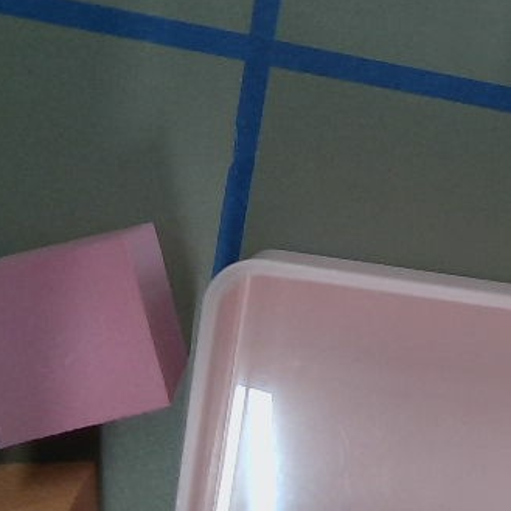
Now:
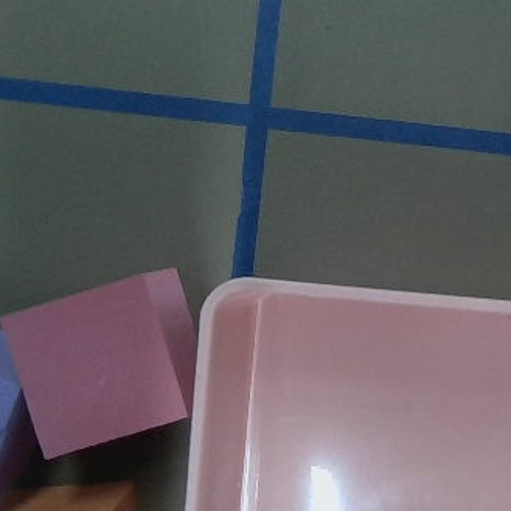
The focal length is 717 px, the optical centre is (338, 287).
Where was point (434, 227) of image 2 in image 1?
[451, 195]
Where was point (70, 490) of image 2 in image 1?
[20, 469]
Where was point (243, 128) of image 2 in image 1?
[240, 62]
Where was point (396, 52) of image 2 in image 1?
out of view
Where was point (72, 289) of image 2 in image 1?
[27, 241]
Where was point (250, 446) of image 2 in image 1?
[229, 428]
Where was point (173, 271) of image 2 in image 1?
[150, 226]
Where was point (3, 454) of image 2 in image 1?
out of view
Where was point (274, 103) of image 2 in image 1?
[278, 35]
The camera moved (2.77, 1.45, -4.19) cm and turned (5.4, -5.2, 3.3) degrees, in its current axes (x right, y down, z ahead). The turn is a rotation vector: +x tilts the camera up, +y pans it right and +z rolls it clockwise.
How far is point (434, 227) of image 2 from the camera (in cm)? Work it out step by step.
Match in image 1: (451, 195)
Lens distortion: small
With the camera's turn undone = (451, 195) rotated by (-5.4, 5.2, -3.3) degrees = (514, 254)
Parallax in x = 514 - 434 = 80 px
Pixels from centre = 514 - 338 = 176 px
Depth = (focal length * move right - pixels from centre * move ahead) / parallax = (717 * 2.77 - 176 * (-4.19)) / 80 = (1986.09 - (-737.44)) / 80 = 2723.53 / 80 = 34.0 cm
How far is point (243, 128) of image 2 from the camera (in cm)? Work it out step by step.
Match in image 1: (240, 62)
Lens distortion: small
With the camera's turn undone = (240, 62) rotated by (-5.4, 5.2, -3.3) degrees = (297, 140)
Parallax in x = 297 - 243 = 54 px
Pixels from centre = 297 - 338 = -41 px
Depth = (focal length * move right - pixels from centre * move ahead) / parallax = (717 * 2.77 - (-41) * (-4.19)) / 54 = (1986.09 - 171.79) / 54 = 1814.3 / 54 = 33.6 cm
